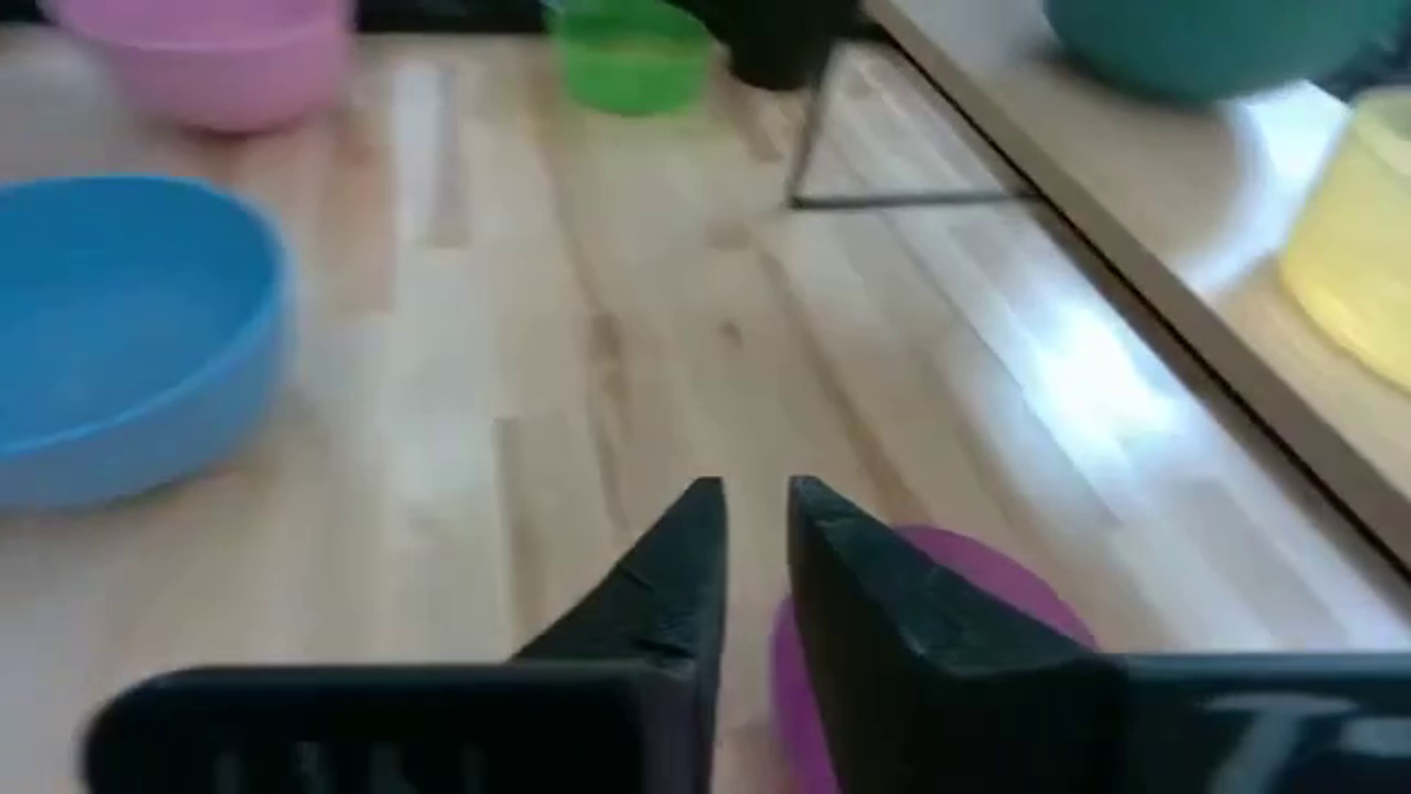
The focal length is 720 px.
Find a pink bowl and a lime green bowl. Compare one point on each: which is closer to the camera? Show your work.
Pink bowl: pixel (232, 65), depth ≈ 39.6 cm
Lime green bowl: pixel (629, 43), depth ≈ 58.8 cm
Depths: 39.6 < 58.8
Closer: pink bowl
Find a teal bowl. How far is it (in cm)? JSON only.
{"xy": [1182, 51], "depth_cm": 26.5}
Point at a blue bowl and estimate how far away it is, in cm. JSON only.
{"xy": [144, 287], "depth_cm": 32.1}
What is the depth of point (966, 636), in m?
0.06
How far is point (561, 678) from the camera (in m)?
0.04
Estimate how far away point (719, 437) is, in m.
0.34
